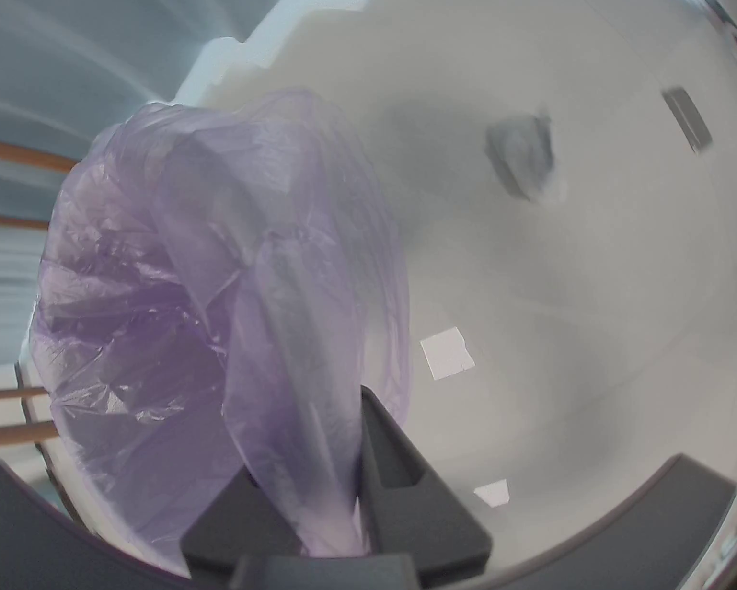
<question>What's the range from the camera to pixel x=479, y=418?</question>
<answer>I'd say 29.0 cm.</answer>
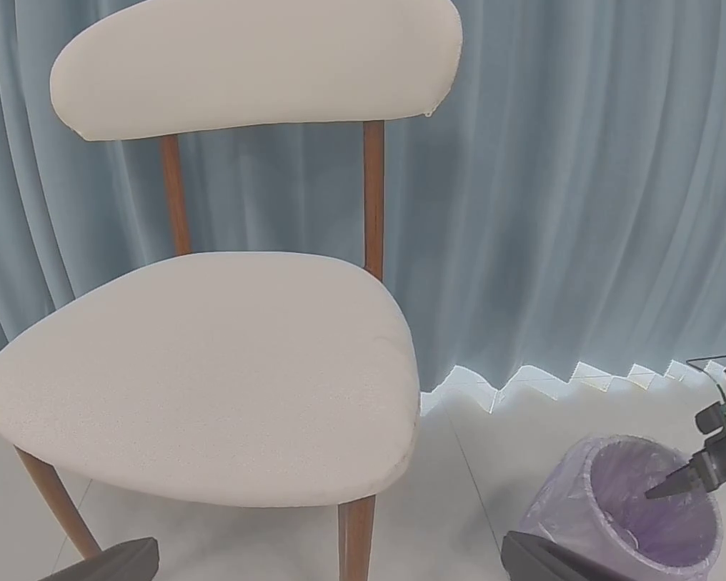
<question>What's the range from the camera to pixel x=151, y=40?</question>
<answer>I'd say 34.9 cm.</answer>
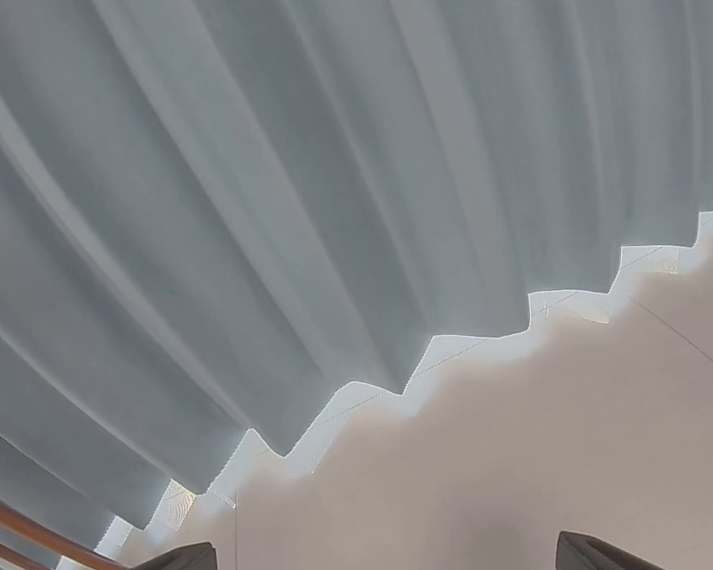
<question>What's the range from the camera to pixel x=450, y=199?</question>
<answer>I'd say 48.4 cm.</answer>
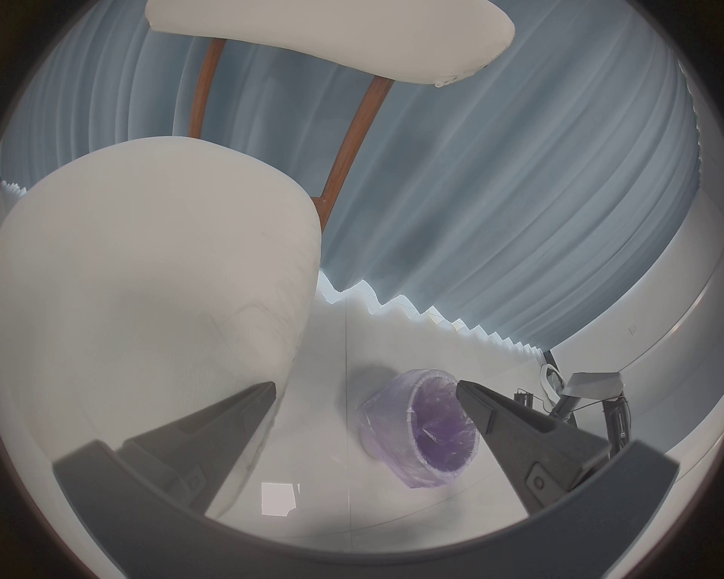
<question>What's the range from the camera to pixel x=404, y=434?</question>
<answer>I'd say 30.6 cm.</answer>
